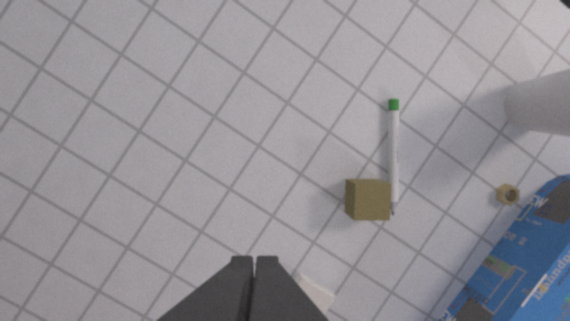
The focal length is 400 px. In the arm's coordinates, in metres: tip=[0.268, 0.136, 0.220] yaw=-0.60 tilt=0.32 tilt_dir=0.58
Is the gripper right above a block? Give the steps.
Block: pixel (316, 292)
Going straight down, the gripper lands at: (244, 168)
Offset right in the image ≈ 0.067 m
Offset up in the image ≈ -0.121 m
Image right, in the arm's axes = (cos(yaw), sin(yaw)) = (cos(-0.60), sin(-0.60)) = (0.825, -0.565)
Image up, in the arm's axes = (-sin(yaw), cos(yaw)) = (0.565, 0.825)
Move = offset right × image right + offset up × image up = 0.067 × (0.825, -0.565) + (-0.121) × (0.565, 0.825) = (-0.013, -0.138) m
New position = tip + move = (0.268, 0.136) + (-0.013, -0.138) = (0.255, -0.002) m
Length of the move = √((-0.013)² + (-0.138)²) = 0.139 m
Lined up (within 0.02 m)? 0.139 ≥ 0.02, so no
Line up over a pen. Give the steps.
Pen: pixel (393, 150)
Going straight down, the gripper lands at: (244, 168)
Offset right in the image ≈ 0.144 m
Offset up in the image ≈ 0.015 m
Image right, in the arm's axes = (cos(yaw), sin(yaw)) = (cos(-0.60), sin(-0.60)) = (0.825, -0.565)
Image up, in the arm's axes = (-sin(yaw), cos(yaw)) = (0.565, 0.825)
Move = offset right × image right + offset up × image up = 0.144 × (0.825, -0.565) + 0.015 × (0.565, 0.825) = (0.127, -0.069) m
New position = tip + move = (0.268, 0.136) + (0.127, -0.069) = (0.395, 0.067) m
Length of the move = √(0.127² + (-0.069)²) = 0.145 m
Already lined up (within 0.02 m)? 0.145 ≥ 0.02, so no
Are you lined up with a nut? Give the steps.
Nut: pixel (512, 195)
Going straight down, the gripper lands at: (244, 168)
Offset right in the image ≈ 0.276 m
Offset up in the image ≈ -0.034 m
Image right, in the arm's axes = (cos(yaw), sin(yaw)) = (cos(-0.60), sin(-0.60)) = (0.825, -0.565)
Image up, in the arm's axes = (-sin(yaw), cos(yaw)) = (0.565, 0.825)
Move = offset right × image right + offset up × image up = 0.276 × (0.825, -0.565) + (-0.034) × (0.565, 0.825) = (0.208, -0.184) m
New position = tip + move = (0.268, 0.136) + (0.208, -0.184) = (0.476, -0.048) m
Length of the move = √(0.208² + (-0.184)²) = 0.278 m
Lined up (within 0.02 m)? 0.278 ≥ 0.02, so no
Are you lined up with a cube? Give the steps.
Cube: pixel (367, 200)
Going straight down, the gripper lands at: (244, 168)
Offset right in the image ≈ 0.110 m
Offset up in the image ≈ -0.029 m
Image right, in the arm's axes = (cos(yaw), sin(yaw)) = (cos(-0.60), sin(-0.60)) = (0.825, -0.565)
Image up, in the arm's axes = (-sin(yaw), cos(yaw)) = (0.565, 0.825)
Move = offset right × image right + offset up × image up = 0.110 × (0.825, -0.565) + (-0.029) × (0.565, 0.825) = (0.074, -0.086) m
New position = tip + move = (0.268, 0.136) + (0.074, -0.086) = (0.342, 0.050) m
Length of the move = √(0.074² + (-0.086)²) = 0.113 m
Lined up (within 0.02 m)? 0.113 ≥ 0.02, so no
